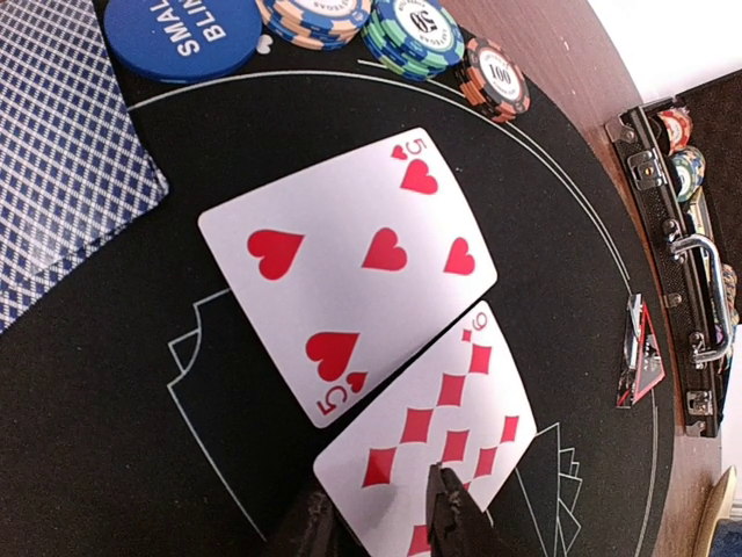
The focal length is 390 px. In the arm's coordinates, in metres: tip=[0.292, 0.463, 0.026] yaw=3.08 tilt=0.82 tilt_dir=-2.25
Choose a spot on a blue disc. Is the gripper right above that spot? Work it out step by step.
Blue disc: pixel (171, 41)
Where the gripper would land: (368, 479)
Offset right in the image ~ -0.065 m
Offset up in the image ~ 0.115 m
Image right, in the arm's axes = (cos(yaw), sin(yaw)) = (cos(3.08), sin(3.08)) = (-0.998, 0.062)
Image up, in the arm's axes = (-sin(yaw), cos(yaw)) = (-0.062, -0.998)
Move = offset right * image right + offset up * image up = -0.065 * (-0.998, 0.062) + 0.115 * (-0.062, -0.998) = (0.058, -0.119) m
New position = tip + move = (0.292, 0.463) + (0.058, -0.119) = (0.350, 0.344) m
Distance to move = sqrt(0.058**2 + (-0.119)**2) = 0.132 m
Lined up (within 0.02 m)? 0.132 >= 0.02, so no
